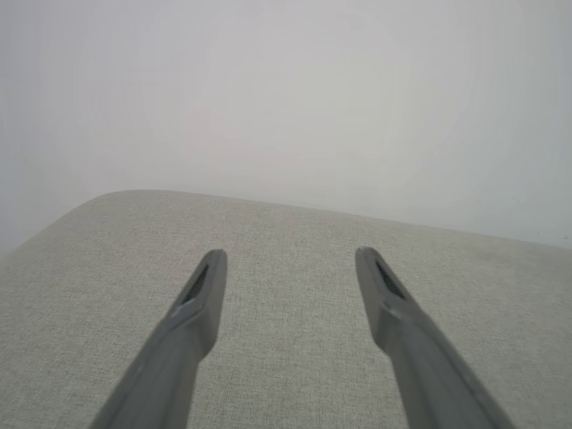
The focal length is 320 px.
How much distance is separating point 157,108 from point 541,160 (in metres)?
0.749

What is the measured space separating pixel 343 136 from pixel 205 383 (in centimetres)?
49.4

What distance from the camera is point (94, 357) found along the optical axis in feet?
0.801

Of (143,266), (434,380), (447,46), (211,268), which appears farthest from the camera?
(447,46)

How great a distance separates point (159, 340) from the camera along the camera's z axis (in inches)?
2.84

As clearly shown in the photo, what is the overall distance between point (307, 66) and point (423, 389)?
1.853ft

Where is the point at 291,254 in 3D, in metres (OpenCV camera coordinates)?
(0.006, 0.045, 0.375)

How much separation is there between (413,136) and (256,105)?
300 mm

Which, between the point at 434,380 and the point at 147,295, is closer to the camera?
the point at 434,380

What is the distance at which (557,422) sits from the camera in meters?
0.226

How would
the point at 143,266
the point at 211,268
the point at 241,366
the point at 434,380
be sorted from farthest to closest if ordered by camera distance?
the point at 143,266, the point at 241,366, the point at 211,268, the point at 434,380

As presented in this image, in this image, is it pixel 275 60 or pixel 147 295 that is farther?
pixel 275 60

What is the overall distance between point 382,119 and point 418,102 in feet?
0.225

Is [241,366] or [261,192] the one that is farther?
[261,192]

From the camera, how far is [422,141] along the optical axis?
608mm

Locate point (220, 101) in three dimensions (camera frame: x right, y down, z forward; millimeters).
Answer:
(-120, -208, 587)

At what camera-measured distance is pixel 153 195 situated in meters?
0.503

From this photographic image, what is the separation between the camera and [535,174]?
63.0cm

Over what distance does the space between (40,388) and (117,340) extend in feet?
0.179

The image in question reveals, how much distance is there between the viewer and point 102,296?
0.299 m

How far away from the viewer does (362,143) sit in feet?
2.024

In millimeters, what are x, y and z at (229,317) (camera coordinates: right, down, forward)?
(-49, 89, 283)

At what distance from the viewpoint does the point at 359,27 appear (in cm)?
51.1
